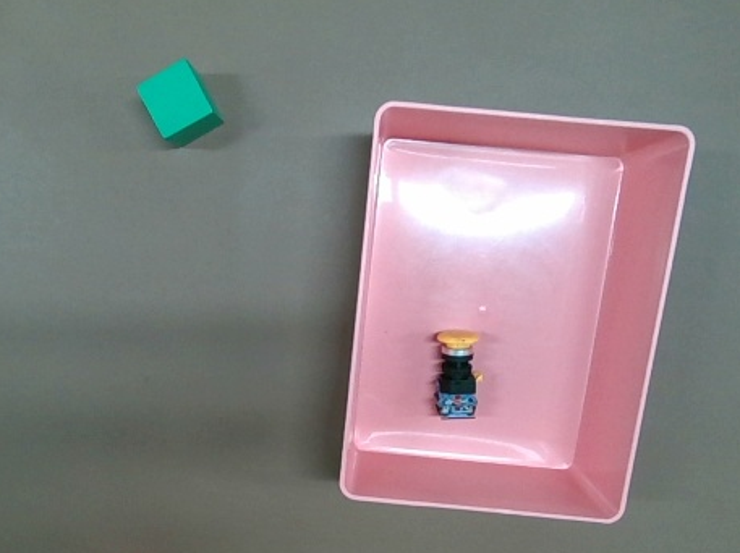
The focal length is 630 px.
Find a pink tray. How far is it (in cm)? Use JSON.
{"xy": [522, 228], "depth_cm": 57.1}
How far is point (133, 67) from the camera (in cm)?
56.1
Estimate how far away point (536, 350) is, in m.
0.594
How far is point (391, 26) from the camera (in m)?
0.543
